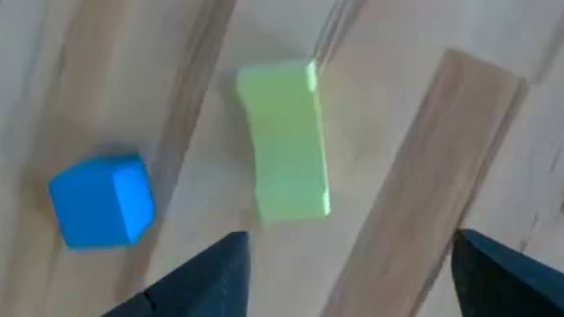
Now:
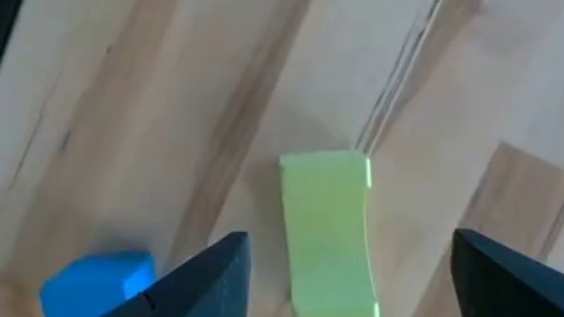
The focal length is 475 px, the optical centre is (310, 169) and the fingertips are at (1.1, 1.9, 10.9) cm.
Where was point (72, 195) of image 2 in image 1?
[72, 106]
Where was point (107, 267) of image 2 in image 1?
[105, 170]
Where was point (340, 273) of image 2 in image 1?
[298, 169]
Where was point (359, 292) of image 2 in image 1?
[311, 180]
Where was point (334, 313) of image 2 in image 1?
[290, 200]
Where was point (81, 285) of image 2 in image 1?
[85, 185]
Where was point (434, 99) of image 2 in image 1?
[384, 7]
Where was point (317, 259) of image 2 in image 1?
[278, 158]
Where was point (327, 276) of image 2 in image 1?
[286, 171]
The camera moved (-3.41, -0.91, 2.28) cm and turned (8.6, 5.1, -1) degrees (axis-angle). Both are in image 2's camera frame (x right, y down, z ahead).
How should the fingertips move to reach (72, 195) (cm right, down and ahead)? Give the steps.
Same point in image 1: (72, 106)
Lens distortion: small
With the camera's turn undone = (72, 106) rotated by (-8.6, -5.1, 1) degrees = (20, 172)
Parallax in x = 20 - 72 = -52 px
Pixels from centre = 20 - 310 = -290 px
Depth = (focal length * move right - pixels from centre * move ahead) / parallax = (475 * (-3.41) - (-290) * 2.28) / (-52) = (-1619.75 - (-661.2)) / (-52) = -958.55 / (-52) = 18.4 cm
Right of the camera = (x - centre x) * depth / focal length = (72 - 310) * 18.4 / 475 = -9.2 cm
Down from the camera = (y - centre y) * depth / focal length = (195 - 169) * 18.4 / 475 = 1.0 cm
From the fingertips = (right, down, depth) - fingertips = (-9.2, 1.0, 18.4) - (1.1, 1.9, 10.9) = (-10.3, -0.9, 7.5) cm
Would closing now pinch that exact spot? no
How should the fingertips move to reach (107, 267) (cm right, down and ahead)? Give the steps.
Same point in image 1: (105, 170)
Lens distortion: small
With the camera's turn undone = (105, 170) rotated by (-8.6, -5.1, 1) degrees = (49, 239)
Parallax in x = 49 - 107 = -58 px
Pixels from centre = 49 - 310 = -261 px
Depth = (focal length * move right - pixels from centre * move ahead) / parallax = (475 * (-3.41) - (-261) * 2.28) / (-58) = (-1619.75 - (-595.08)) / (-58) = -1024.67 / (-58) = 17.7 cm
Right of the camera = (x - centre x) * depth / focal length = (107 - 310) * 17.7 / 475 = -7.6 cm
Down from the camera = (y - centre y) * depth / focal length = (267 - 169) * 17.7 / 475 = 3.7 cm
From the fingertips = (right, down, depth) - fingertips = (-7.6, 3.7, 17.7) - (1.1, 1.9, 10.9) = (-8.7, 1.8, 6.8) cm
Would closing now pinch that exact spot? no
